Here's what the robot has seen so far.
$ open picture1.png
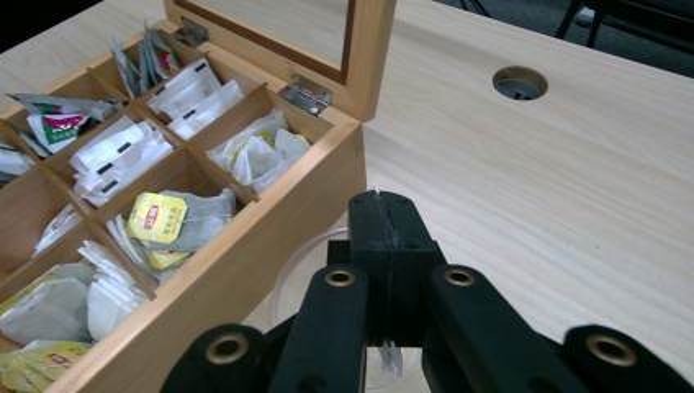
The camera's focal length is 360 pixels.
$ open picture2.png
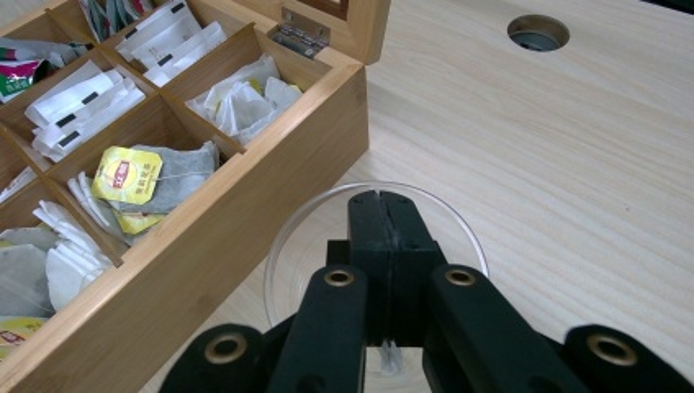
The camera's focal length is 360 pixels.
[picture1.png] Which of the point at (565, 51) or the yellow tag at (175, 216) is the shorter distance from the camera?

yellow tag at (175, 216)

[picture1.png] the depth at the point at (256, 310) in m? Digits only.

0.239

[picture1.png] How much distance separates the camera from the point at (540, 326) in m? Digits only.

0.214

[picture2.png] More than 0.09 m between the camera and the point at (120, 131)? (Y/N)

Y

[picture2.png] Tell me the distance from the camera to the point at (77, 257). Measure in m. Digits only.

0.160

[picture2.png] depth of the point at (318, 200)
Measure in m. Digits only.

0.231

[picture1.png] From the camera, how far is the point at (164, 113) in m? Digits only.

0.269

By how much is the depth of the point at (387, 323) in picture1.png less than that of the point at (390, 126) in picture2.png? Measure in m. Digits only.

0.183

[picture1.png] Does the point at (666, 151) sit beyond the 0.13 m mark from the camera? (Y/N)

Y

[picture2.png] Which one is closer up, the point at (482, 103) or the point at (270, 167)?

point at (270, 167)

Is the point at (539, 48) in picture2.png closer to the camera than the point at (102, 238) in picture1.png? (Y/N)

N

